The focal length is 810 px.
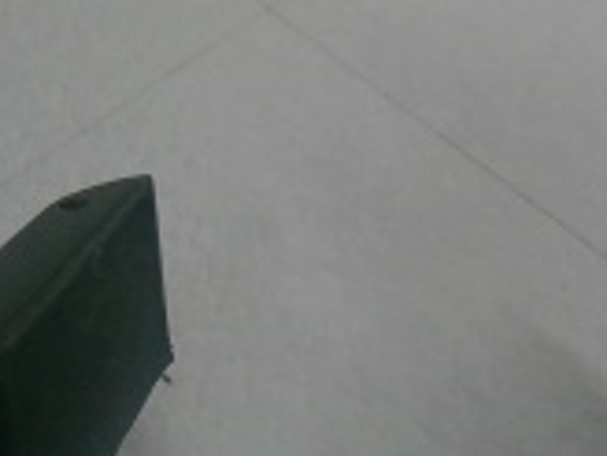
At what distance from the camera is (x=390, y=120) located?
0.161m

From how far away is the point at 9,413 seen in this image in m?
0.067

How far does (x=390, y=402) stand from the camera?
0.432ft

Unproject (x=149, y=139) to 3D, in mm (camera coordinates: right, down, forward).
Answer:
(-29, -18, 162)

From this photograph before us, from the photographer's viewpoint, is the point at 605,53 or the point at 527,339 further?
the point at 605,53

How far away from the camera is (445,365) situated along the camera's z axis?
134 millimetres

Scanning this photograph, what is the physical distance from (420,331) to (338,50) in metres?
0.066

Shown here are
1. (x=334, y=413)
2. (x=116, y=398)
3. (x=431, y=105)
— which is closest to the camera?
(x=116, y=398)

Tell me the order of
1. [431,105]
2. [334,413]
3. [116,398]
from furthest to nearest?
[431,105], [334,413], [116,398]

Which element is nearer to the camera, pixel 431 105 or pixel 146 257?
pixel 146 257

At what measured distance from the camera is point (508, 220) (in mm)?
147

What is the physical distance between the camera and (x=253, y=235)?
149mm

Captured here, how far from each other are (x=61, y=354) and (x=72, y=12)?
0.125 meters

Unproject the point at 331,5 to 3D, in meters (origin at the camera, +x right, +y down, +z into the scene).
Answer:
(0.007, -0.050, 0.178)

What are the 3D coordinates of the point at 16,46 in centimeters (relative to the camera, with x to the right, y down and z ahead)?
(-6.0, -3.9, 17.7)

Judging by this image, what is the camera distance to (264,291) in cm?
14.3

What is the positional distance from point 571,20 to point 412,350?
8.7 cm

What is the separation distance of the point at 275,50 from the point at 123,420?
0.102m

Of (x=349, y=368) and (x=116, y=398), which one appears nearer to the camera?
(x=116, y=398)

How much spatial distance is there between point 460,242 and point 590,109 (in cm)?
4.3

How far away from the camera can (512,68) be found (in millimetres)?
166

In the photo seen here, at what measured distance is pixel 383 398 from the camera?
0.433 feet
